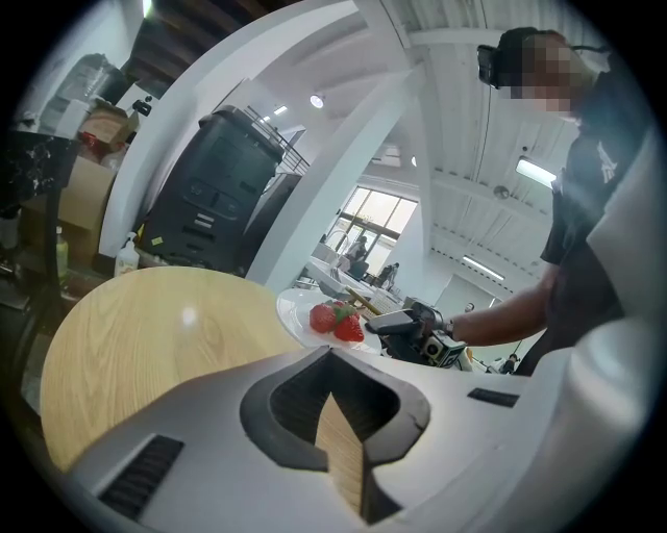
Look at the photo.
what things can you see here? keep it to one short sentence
a round wooden table, a white plate with red fruit, a pump bottle, cardboard boxes, a big dark machine, ceiling lights and a person in a dark shirt.
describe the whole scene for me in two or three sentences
a fisheye view shows a round light-wood table with a white plate of red fruit at its edge, and a person in a dark shirt reaching in from the right with a gripper-like device. behind them is a bright white indoor space with slanted-looking beams, ceiling lights and a large window. boxes and other clutter are piled up on the left, near a big dark machine.
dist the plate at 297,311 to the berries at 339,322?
0.05 meters
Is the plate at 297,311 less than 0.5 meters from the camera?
yes
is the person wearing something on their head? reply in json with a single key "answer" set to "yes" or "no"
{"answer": "yes"}
